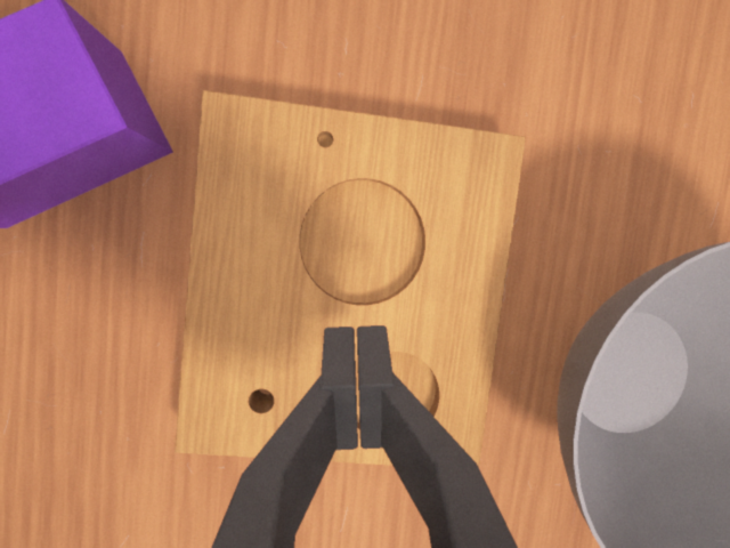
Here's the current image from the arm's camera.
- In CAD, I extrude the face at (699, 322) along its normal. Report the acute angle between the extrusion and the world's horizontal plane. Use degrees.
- 39 deg
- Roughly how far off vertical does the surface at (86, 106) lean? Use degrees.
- 90 deg
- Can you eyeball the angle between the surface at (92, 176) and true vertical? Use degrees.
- 0 deg
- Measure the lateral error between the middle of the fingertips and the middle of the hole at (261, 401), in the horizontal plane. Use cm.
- 5 centimetres
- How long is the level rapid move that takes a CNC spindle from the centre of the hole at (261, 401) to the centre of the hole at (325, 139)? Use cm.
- 11 centimetres
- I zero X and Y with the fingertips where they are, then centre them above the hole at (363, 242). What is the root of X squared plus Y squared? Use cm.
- 4 centimetres
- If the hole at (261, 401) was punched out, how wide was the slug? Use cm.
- 1 centimetre
